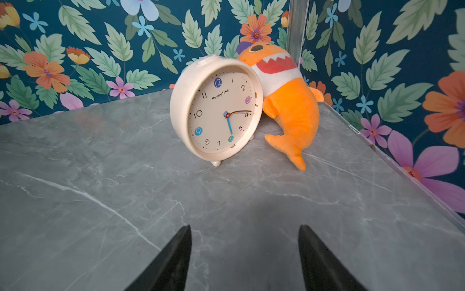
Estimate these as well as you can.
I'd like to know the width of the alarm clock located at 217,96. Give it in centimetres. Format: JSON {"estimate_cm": 11.9}
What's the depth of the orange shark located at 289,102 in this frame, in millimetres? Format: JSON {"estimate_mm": 234}
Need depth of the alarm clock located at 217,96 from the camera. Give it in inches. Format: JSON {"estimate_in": 7.6}
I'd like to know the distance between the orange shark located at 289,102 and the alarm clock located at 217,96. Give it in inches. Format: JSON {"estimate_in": 4.2}
